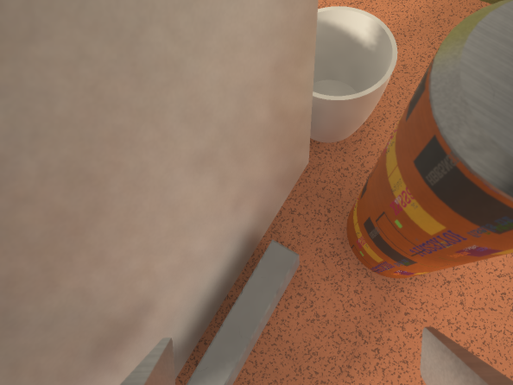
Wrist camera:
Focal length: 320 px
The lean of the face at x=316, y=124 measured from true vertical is 7 deg.
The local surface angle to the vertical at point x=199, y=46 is 0 deg.
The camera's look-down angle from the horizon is 69 deg.
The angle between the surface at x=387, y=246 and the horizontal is 90 deg.
